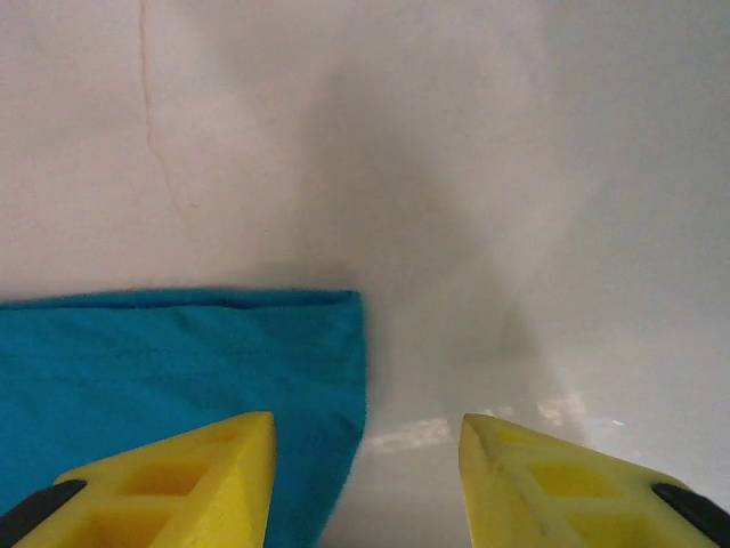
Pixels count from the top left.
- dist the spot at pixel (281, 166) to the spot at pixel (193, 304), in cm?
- ~3.9 centimetres.
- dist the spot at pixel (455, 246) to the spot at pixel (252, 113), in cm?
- ~5.0 centimetres.
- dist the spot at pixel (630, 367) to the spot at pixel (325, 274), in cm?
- ~7.4 centimetres.
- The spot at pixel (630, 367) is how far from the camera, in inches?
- ~4.1 inches.
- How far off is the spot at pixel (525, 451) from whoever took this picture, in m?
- ~0.074 metres.
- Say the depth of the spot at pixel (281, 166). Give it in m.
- ~0.094 metres.
